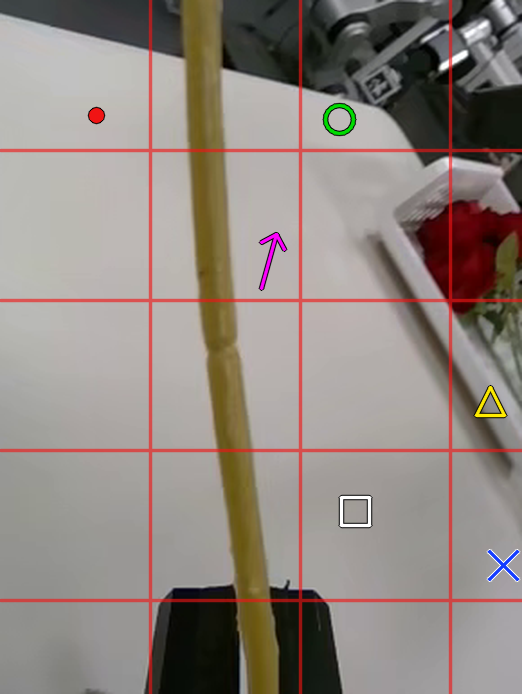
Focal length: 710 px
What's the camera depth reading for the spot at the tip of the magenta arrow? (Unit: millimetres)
645mm.
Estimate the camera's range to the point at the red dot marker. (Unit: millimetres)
521mm.
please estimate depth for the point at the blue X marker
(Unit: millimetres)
672mm.
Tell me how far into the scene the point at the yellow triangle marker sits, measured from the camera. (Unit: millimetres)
766mm.
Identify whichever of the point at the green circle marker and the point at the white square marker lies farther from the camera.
The point at the green circle marker.
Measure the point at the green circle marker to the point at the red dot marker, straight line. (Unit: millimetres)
504mm.
